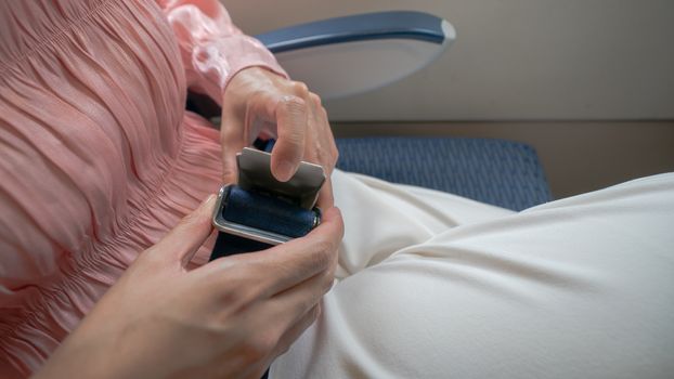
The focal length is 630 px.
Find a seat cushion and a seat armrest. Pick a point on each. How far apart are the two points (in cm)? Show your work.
Seat cushion: pixel (453, 166), depth ≈ 79.1 cm
Seat armrest: pixel (360, 50), depth ≈ 70.4 cm
Gap across the image ≈ 17.4 cm
Depth gap = 79.1 - 70.4 = 8.7 cm
Straight-line distance = sqrt(gap across the image^2 + depth gap^2) = sqrt(17.4^2 + 8.7^2) = 19.5 cm
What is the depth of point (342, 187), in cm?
65.1
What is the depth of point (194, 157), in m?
0.61
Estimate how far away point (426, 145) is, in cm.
81.8
